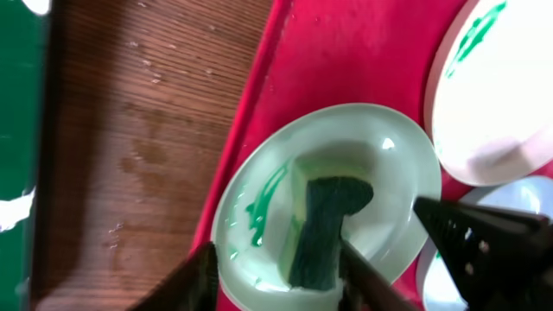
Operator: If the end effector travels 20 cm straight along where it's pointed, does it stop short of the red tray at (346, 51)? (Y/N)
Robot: N.
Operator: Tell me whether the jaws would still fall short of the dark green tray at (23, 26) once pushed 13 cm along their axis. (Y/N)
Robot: N.
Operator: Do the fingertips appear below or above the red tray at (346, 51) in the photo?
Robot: In the photo, the fingertips are below the red tray at (346, 51).
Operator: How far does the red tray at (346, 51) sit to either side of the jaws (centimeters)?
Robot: 5 cm to the right, more or less.
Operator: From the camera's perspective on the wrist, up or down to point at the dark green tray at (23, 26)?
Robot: I'd say up.
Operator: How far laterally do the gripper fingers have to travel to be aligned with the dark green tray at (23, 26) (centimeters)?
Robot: Around 12 cm to the left.
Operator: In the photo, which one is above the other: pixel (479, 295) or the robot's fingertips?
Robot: In the photo, the robot's fingertips are above pixel (479, 295).
